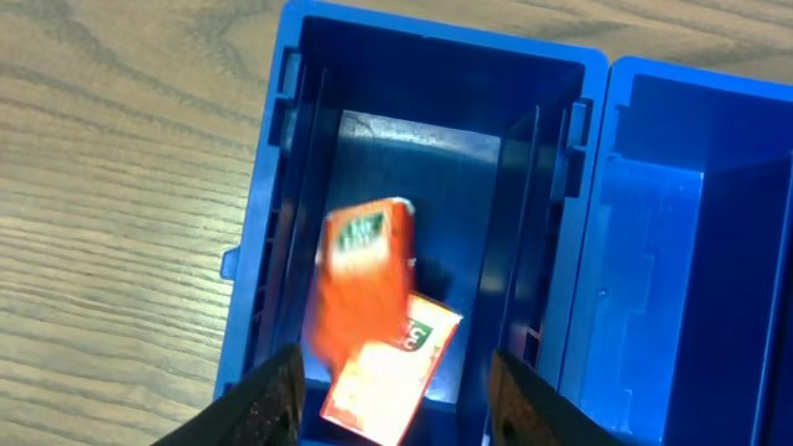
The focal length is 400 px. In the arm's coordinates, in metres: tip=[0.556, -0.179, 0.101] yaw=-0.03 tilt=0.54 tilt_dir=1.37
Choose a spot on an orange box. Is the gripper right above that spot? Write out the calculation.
Orange box: at (378, 388)
Spot straight below the gripper: (383, 324)
Offset right in the picture ≈ -0.002 m
Offset up in the picture ≈ -0.027 m
Picture right, in the arm's axes = (cos(yaw), sin(yaw)) = (cos(-0.03), sin(-0.03)) = (1.000, -0.030)
Picture up, in the arm's axes = (-sin(yaw), cos(yaw)) = (0.030, 1.000)
Move = offset right × picture right + offset up × picture up = -0.002 × (1.000, -0.030) + (-0.027) × (0.030, 1.000) = (-0.003, -0.027) m
New position = tip + move = (0.556, -0.179) + (-0.003, -0.027) = (0.553, -0.206) m
Length of the move = √((-0.003)² + (-0.027)²) = 0.027 m
Lined up (within 0.02 m)? 0.027 ≥ 0.02, so no
